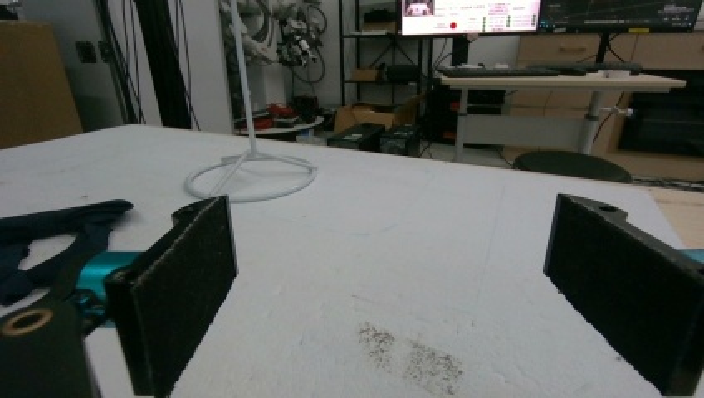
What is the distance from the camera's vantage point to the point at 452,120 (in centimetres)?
282.0

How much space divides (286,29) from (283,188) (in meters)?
3.21

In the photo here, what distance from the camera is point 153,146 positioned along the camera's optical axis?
1.730ft

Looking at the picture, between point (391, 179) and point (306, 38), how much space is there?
10.541ft

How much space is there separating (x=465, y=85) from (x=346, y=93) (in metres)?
2.36

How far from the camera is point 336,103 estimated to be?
3.69m

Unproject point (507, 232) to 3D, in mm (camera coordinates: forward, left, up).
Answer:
(272, -117, -26)

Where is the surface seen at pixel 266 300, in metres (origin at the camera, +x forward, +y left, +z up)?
(0.205, 0.048, -0.058)

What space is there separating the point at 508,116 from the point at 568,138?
29.9 centimetres

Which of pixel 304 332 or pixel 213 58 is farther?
pixel 213 58

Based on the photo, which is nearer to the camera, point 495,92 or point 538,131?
point 538,131

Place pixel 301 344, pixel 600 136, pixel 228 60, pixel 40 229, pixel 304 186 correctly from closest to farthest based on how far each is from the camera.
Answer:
pixel 301 344 → pixel 40 229 → pixel 304 186 → pixel 600 136 → pixel 228 60

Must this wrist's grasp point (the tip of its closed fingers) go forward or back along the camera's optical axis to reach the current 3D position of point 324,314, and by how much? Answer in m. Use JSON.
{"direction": "forward", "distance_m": 0.083}

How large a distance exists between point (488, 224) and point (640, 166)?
256.2 centimetres

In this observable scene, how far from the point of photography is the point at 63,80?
1.75 m

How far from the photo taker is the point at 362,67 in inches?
139.79

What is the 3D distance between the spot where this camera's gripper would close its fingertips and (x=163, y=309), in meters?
0.07

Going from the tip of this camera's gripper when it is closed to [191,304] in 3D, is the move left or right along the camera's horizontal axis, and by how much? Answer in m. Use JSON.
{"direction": "left", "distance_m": 0.043}

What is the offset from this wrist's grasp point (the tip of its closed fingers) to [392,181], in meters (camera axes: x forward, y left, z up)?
(0.263, -0.034, 0.024)

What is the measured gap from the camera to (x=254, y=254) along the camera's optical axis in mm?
251

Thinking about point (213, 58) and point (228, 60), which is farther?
point (228, 60)

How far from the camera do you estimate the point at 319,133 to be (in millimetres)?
3447

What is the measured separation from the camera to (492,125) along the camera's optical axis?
1830 mm

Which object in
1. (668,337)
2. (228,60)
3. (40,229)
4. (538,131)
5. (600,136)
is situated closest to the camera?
(668,337)

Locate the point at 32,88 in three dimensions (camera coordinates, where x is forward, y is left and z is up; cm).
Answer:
(164.7, 146.6, 50.5)

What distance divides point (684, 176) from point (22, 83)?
3.53 m

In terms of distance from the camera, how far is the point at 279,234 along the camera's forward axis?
27.6 centimetres
